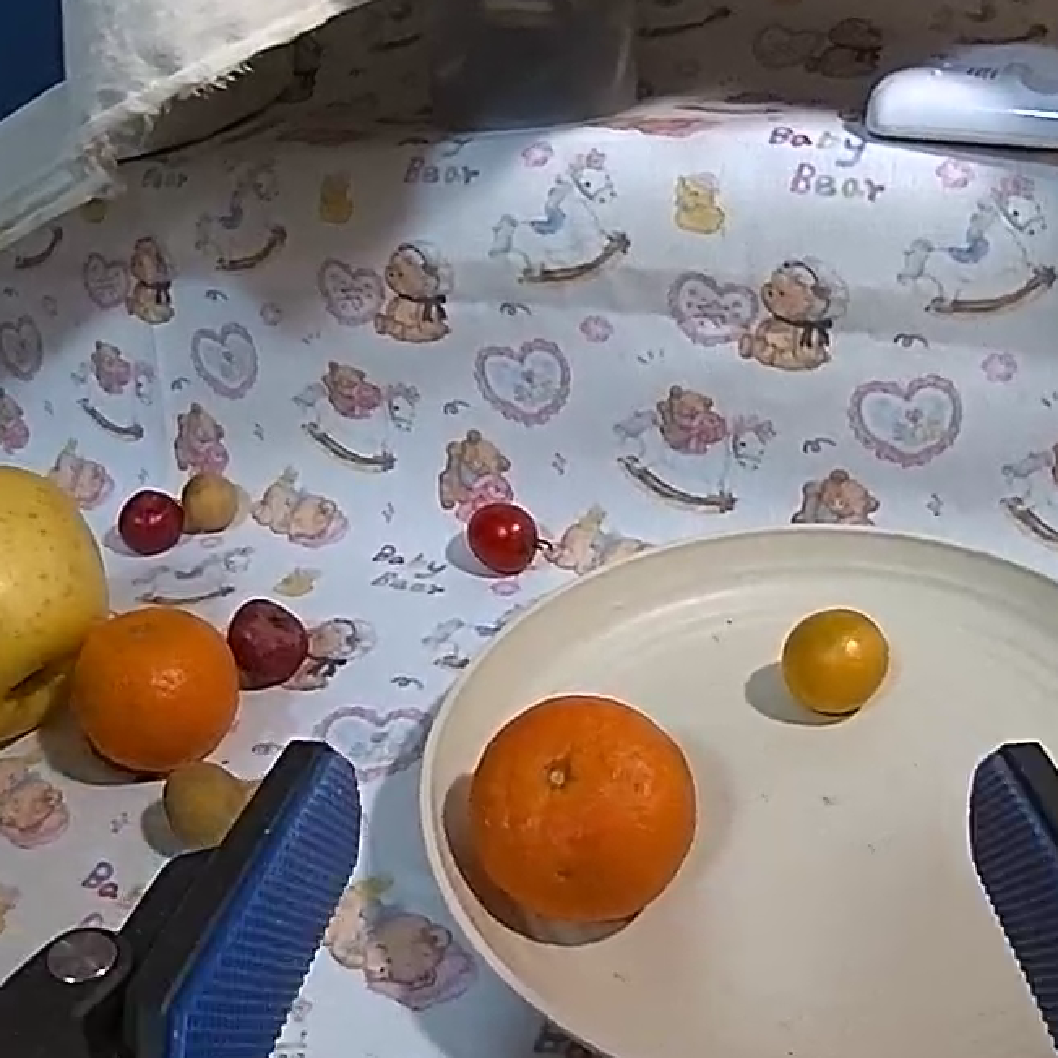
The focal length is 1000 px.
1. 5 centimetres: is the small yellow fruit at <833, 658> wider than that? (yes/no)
no
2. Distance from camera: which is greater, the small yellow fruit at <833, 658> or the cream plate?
The more distant is the small yellow fruit.
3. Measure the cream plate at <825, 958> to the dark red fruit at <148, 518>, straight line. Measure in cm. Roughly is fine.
31 centimetres or so.
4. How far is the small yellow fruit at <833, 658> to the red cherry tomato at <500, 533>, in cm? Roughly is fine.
Approximately 13 centimetres.
